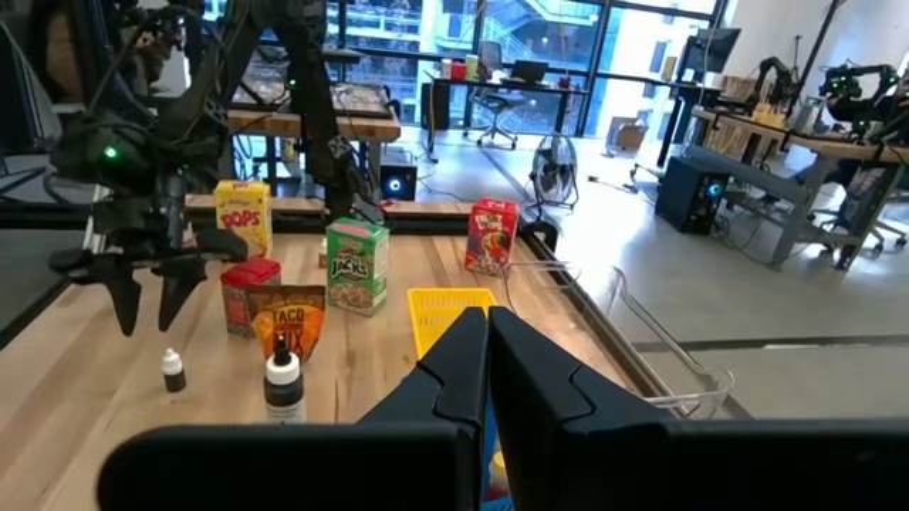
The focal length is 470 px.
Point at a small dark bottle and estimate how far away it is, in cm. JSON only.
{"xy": [286, 403], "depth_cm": 40.3}
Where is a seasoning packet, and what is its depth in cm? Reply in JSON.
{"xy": [286, 305], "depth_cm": 48.6}
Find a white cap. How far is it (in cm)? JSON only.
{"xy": [172, 366], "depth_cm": 46.6}
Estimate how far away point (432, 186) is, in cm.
331.1
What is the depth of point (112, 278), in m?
0.482
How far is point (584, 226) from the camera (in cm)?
321.4
